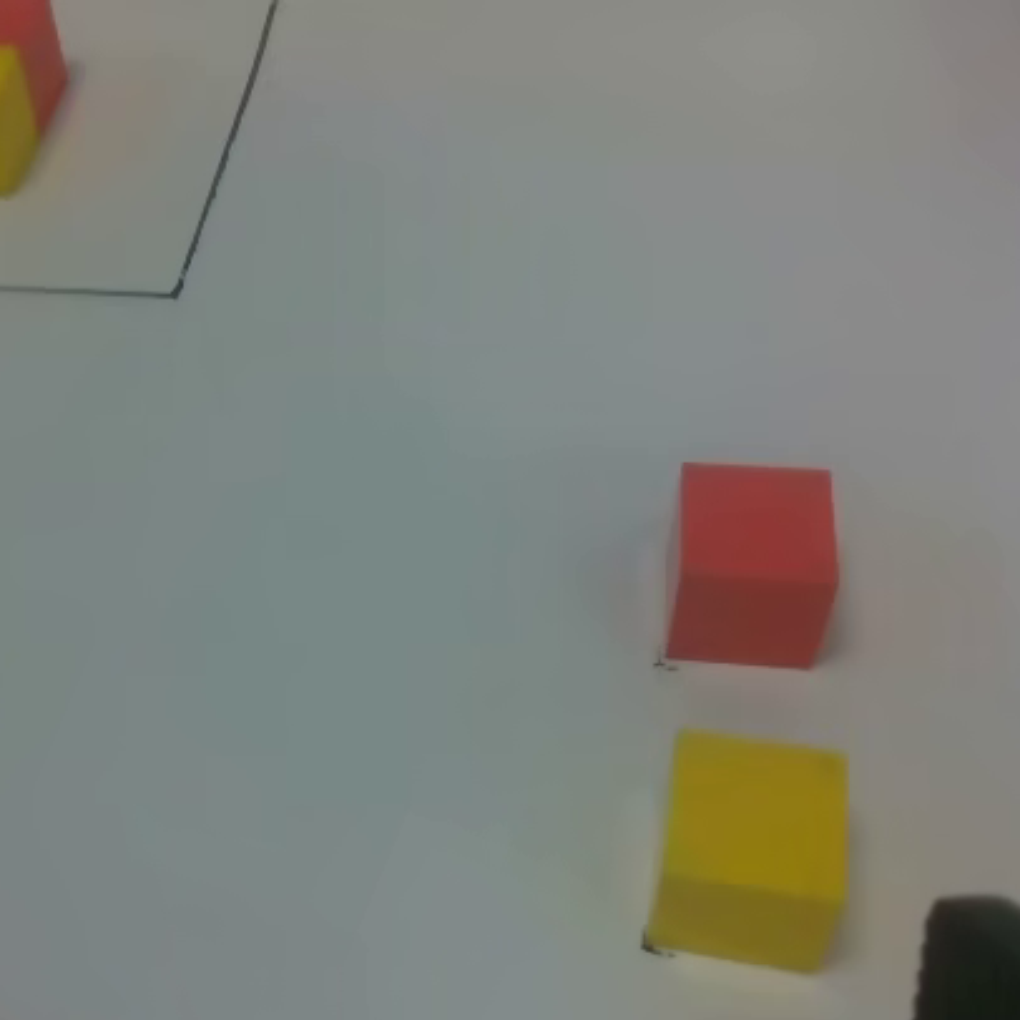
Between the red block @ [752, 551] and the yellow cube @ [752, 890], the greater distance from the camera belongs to the red block.
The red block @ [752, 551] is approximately 1.6 inches in width.
